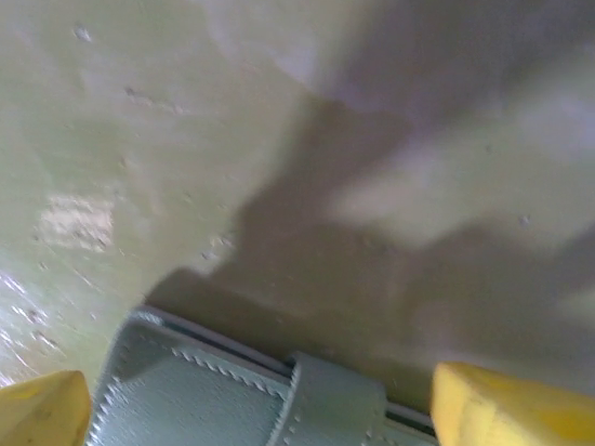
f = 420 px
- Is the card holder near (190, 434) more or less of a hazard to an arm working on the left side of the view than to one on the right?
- More
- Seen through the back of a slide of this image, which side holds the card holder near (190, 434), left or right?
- Right
